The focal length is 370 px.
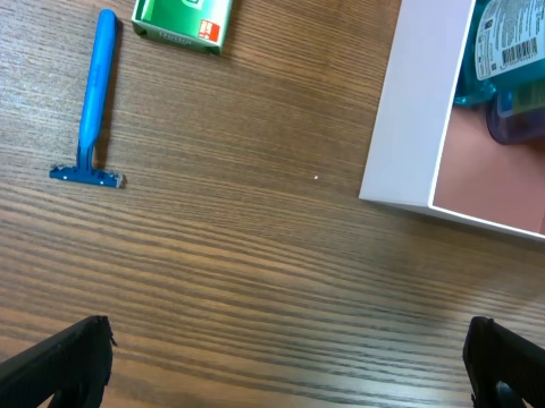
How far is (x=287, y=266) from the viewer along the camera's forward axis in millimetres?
285

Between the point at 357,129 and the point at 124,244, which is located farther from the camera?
the point at 357,129

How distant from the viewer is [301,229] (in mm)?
285

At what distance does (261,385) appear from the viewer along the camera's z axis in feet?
0.940

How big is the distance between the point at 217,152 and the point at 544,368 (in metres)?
0.233

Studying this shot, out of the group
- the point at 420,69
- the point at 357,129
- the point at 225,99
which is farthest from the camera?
the point at 357,129

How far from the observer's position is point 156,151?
261 mm

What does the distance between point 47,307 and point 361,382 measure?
0.245 m

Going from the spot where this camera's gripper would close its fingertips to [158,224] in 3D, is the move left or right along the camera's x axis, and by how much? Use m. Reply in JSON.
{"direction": "left", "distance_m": 0.084}

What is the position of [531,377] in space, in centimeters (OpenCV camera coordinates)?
(5.0, 3.3, 6.7)

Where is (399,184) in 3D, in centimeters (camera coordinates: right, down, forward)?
(8.3, -1.3, 23.9)

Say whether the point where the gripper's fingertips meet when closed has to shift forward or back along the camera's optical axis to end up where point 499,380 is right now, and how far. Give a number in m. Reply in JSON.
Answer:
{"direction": "back", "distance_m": 0.017}

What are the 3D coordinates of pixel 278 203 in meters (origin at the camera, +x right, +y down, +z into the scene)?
(0.005, 0.000, 0.280)

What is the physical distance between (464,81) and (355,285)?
18.2 centimetres

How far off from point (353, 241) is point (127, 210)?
0.171m

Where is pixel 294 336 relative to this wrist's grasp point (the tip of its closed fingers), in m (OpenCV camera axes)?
(0.014, 0.070, 0.194)

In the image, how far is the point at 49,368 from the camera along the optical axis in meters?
0.074

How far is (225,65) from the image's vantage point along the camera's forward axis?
0.875 feet

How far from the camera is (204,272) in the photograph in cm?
27.3

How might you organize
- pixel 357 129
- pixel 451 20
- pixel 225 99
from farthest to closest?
pixel 357 129, pixel 225 99, pixel 451 20

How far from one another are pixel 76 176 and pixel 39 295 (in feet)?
0.278

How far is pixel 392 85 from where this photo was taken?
0.911 feet

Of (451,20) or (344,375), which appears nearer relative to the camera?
(451,20)

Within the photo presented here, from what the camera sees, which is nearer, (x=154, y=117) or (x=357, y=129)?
(x=154, y=117)

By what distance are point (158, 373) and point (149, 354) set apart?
16 mm

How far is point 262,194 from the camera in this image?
0.911 ft

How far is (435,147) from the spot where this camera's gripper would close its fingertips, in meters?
0.159
